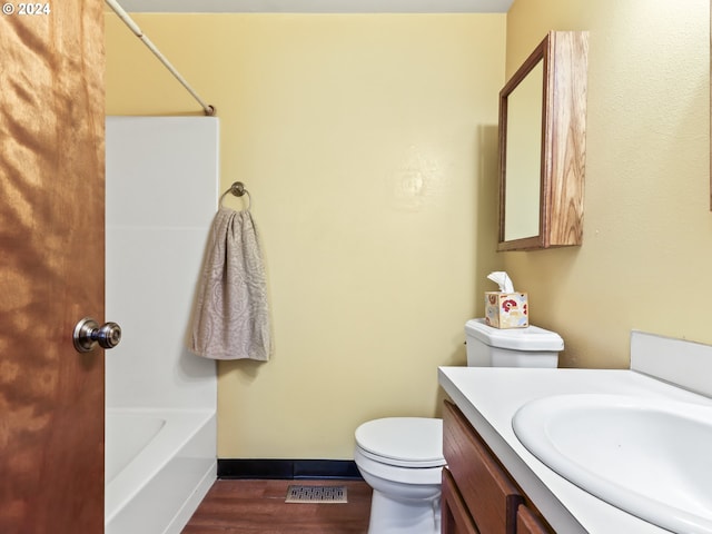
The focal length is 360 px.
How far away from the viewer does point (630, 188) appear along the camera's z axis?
2.95 feet

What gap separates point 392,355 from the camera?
1.72m

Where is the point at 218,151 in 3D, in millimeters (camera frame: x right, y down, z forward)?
(-658, -551, 1700)

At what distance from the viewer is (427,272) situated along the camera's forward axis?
171 centimetres

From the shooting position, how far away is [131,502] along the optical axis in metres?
1.08

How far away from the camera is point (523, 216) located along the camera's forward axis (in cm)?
131

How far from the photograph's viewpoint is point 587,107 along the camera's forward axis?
3.51 feet

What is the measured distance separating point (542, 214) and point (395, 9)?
1243 millimetres

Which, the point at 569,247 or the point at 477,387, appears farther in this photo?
the point at 569,247

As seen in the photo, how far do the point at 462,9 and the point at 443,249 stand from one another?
1.13 m

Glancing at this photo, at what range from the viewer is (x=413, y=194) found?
171 cm

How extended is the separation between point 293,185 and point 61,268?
3.82ft

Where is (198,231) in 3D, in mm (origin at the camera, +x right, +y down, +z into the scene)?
(-746, -166, 1684)

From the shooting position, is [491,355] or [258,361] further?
[258,361]

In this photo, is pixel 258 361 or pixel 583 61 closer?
pixel 583 61

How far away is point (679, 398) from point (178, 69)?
217 centimetres

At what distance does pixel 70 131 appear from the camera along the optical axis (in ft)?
2.13

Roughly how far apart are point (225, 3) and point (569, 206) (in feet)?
5.63

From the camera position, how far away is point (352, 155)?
1.70 metres

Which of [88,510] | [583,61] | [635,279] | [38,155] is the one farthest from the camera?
[583,61]

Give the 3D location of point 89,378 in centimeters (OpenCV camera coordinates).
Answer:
(-52, 22, 70)

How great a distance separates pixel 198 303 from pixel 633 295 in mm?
1607

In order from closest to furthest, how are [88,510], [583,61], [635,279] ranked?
[88,510], [635,279], [583,61]
